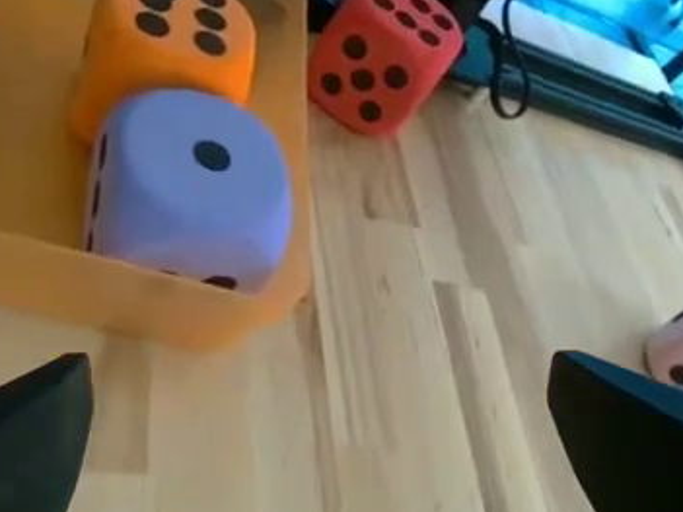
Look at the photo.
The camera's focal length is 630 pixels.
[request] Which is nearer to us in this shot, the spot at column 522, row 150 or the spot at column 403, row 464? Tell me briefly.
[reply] The spot at column 403, row 464, I think.
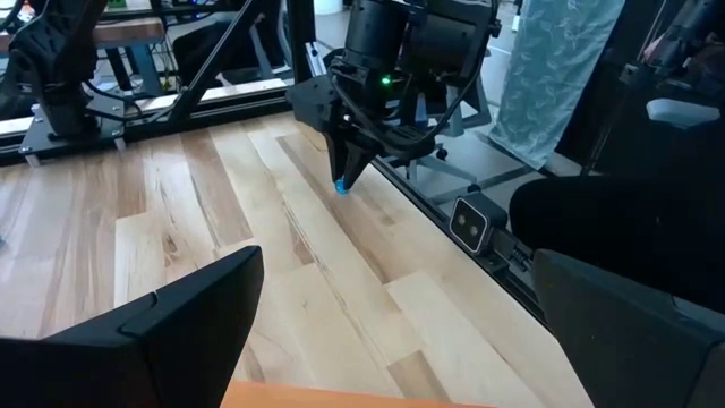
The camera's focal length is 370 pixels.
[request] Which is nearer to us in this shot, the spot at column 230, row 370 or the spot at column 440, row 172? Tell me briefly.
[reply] The spot at column 230, row 370, I think.
